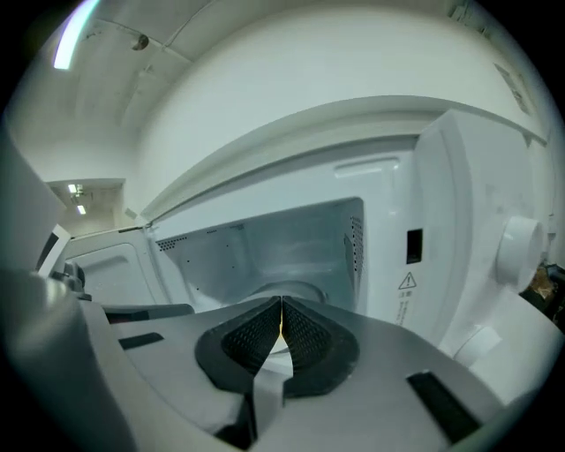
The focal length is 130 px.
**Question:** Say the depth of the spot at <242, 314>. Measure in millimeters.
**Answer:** It's 69 mm away.

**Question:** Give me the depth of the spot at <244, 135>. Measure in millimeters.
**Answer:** That's 674 mm.

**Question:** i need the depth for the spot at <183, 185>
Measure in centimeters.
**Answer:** Looks like 111.9 cm.

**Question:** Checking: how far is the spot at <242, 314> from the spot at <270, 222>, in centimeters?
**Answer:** They're about 32.4 cm apart.

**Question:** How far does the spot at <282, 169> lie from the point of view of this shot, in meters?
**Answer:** It's about 0.081 m away.

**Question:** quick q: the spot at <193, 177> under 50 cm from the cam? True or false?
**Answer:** false

